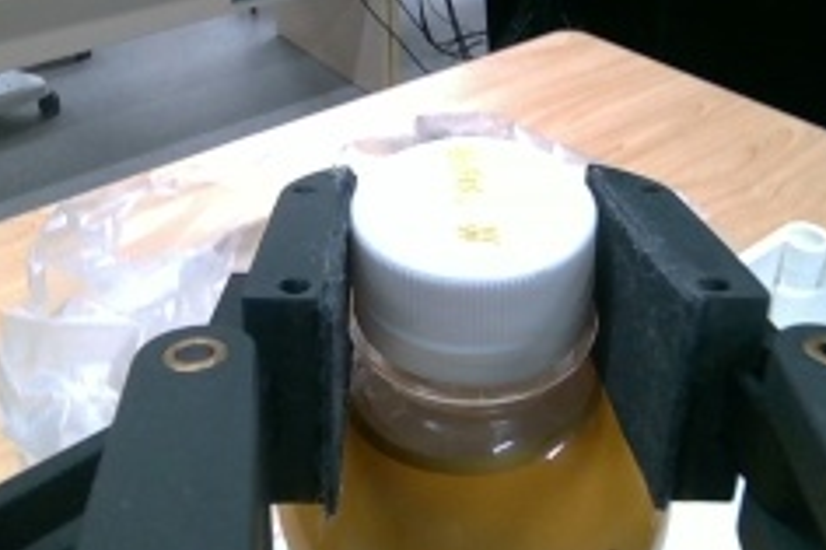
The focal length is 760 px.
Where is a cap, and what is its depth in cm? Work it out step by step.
Position in the image: (474, 211)
Endpoints: (355, 260), (593, 260)
Apparent size = 593 − 355 = 238 px
Actual size ≈ 2.7 cm
Depth = focal length × actual size ÷ apparent size = 760 × 2.7 ÷ 238 = 8.6 cm
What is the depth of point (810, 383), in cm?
6.3
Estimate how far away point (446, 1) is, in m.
1.953
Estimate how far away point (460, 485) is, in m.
0.084
